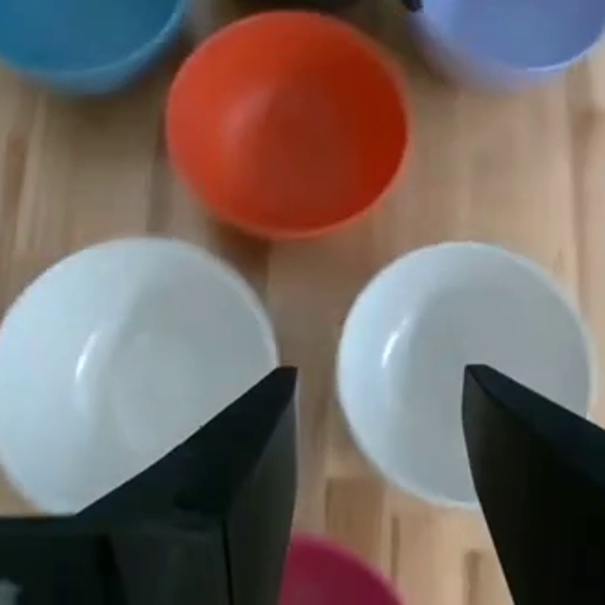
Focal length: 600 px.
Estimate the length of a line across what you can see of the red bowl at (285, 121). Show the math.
Actual size ≈ 14.9 cm
Edge pixels: (165, 123), (407, 123)
Size in the image = 407 − 165 = 242 px
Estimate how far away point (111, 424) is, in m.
0.358
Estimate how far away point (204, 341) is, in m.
0.371
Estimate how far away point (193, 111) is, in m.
0.377
